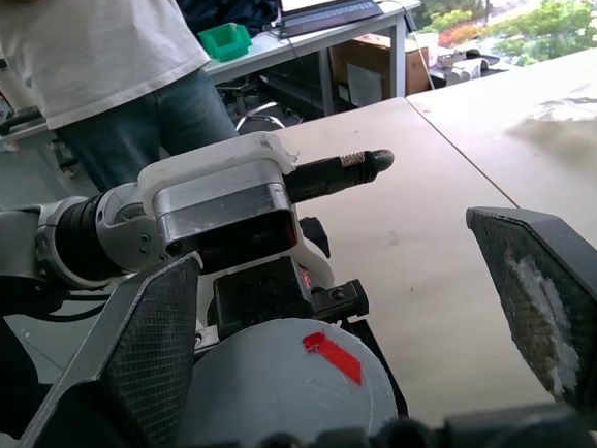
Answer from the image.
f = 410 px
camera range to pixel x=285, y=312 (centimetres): 12.6
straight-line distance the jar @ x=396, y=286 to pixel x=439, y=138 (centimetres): No jar in view.
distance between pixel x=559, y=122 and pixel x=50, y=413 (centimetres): 54.0
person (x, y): x=106, y=42
